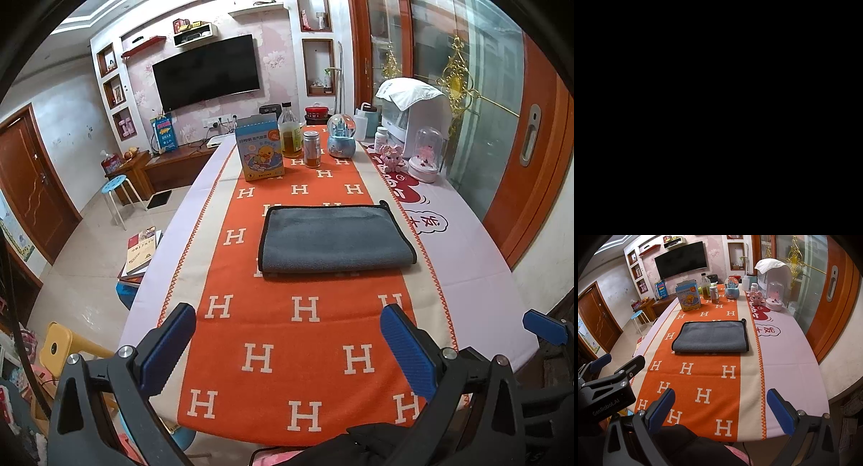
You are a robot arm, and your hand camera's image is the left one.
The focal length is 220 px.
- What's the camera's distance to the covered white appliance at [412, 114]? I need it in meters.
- That's 0.556 meters.
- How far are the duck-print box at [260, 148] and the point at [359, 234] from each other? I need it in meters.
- Estimated: 0.368 meters.
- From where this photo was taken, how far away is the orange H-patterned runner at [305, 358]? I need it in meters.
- Estimated at 0.296 meters.
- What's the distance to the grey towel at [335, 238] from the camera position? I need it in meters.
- Around 0.442 meters.
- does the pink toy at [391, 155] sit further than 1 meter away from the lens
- no
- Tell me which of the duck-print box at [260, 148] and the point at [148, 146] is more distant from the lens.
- My answer is the point at [148, 146].
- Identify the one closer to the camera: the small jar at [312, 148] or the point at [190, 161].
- The small jar at [312, 148] is closest.
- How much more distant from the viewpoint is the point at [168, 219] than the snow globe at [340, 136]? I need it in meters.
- Roughly 1.204 meters farther from the camera.
